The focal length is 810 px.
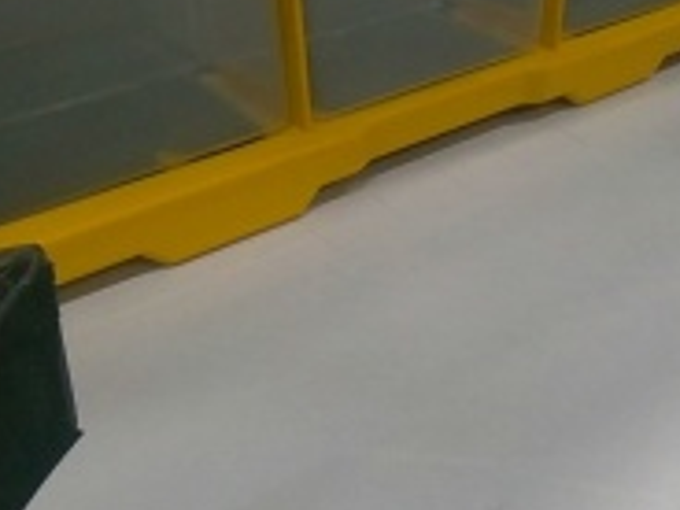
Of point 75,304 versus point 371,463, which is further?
point 75,304

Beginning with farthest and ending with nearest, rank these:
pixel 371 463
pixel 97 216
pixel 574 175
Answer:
pixel 574 175, pixel 97 216, pixel 371 463

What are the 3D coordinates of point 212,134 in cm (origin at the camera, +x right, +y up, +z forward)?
(-3.9, 3.7, 26.2)

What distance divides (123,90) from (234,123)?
0.038m

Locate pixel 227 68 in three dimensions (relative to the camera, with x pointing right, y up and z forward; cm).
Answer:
(-3.3, 5.6, 25.5)

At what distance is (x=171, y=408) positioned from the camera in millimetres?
211

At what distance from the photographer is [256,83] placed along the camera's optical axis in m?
0.263

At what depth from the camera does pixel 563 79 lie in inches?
13.23

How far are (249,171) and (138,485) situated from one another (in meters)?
0.111

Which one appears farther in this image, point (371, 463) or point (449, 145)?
point (449, 145)

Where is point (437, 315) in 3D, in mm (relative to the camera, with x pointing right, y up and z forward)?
(30, -18, 237)

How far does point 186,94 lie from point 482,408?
0.128 meters

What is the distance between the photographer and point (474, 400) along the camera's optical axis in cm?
20.7

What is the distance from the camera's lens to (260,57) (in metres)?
0.259

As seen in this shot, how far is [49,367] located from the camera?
88 millimetres

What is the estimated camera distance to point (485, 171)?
0.307 m

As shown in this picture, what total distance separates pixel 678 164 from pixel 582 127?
0.148ft

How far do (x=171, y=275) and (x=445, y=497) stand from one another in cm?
12.1

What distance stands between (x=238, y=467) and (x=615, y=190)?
0.178 meters

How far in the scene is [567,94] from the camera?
0.343 metres

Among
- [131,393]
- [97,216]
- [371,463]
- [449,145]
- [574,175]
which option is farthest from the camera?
[449,145]

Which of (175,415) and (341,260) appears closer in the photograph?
(175,415)

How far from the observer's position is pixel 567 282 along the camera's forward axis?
0.248 metres
